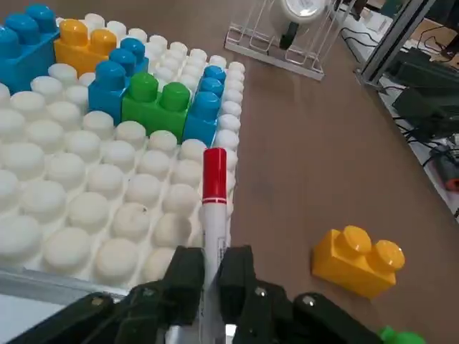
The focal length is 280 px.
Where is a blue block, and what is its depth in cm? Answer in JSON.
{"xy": [201, 118], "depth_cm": 27.4}
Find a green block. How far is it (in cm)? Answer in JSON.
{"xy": [160, 111], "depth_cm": 26.8}
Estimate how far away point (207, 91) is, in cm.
28.7
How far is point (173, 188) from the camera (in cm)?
23.4
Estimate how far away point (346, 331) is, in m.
0.08
